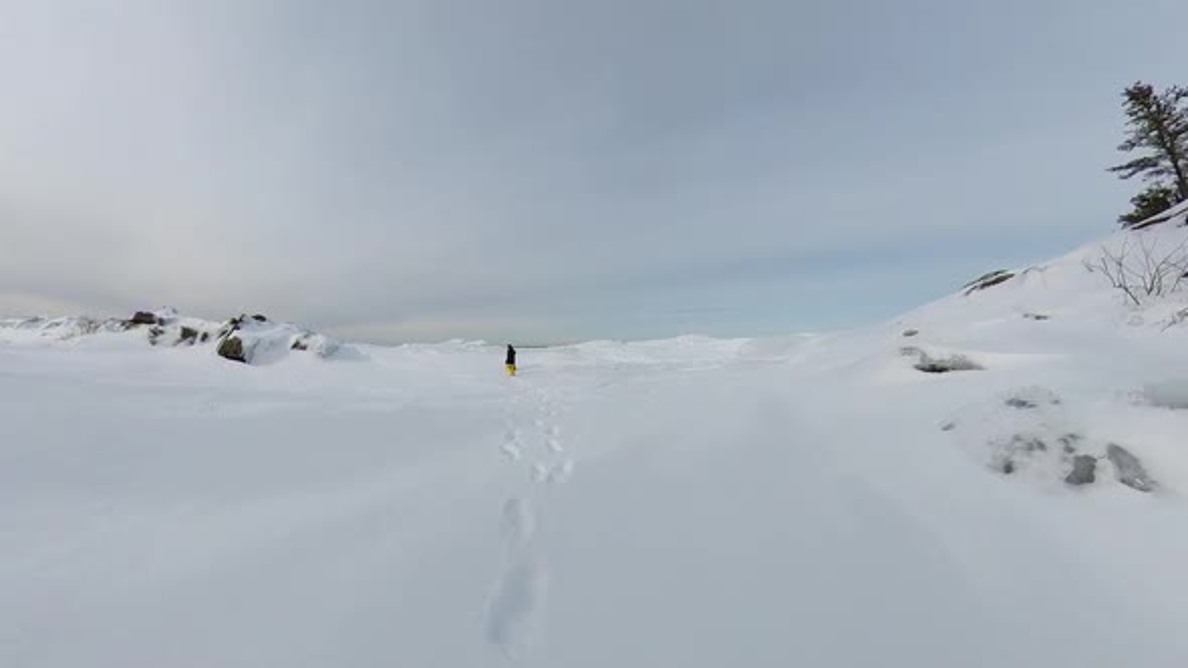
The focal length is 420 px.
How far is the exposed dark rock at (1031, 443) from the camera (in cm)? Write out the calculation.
Edges: (1012, 441), (1047, 447)
Physical size ≈ 31.9 cm
Apparent size = sqrt((1047 - 1012)^2 + (447 - 441)^2) = 36 px
Distance from the camera = focal length * physical size / apparent size = 420 * 31.9 / 36 = 372.2 cm
